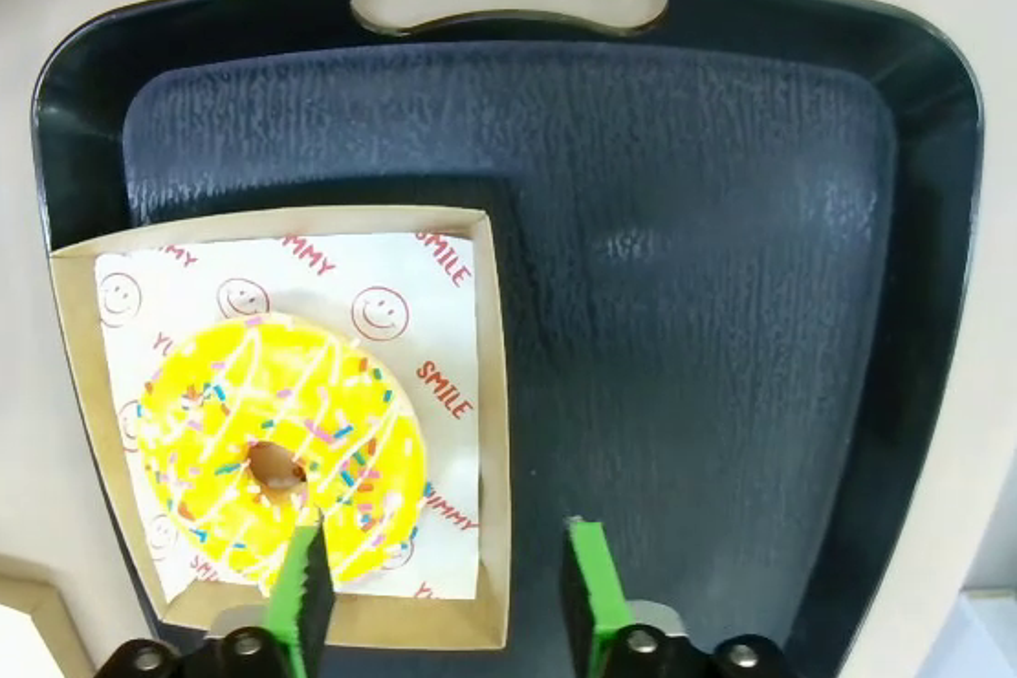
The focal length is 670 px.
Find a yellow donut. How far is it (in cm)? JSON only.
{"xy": [281, 453], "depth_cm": 19.0}
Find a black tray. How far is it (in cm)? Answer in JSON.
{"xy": [724, 288], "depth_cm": 19.1}
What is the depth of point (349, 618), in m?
0.223
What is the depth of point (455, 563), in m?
0.213
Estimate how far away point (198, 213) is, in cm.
19.9
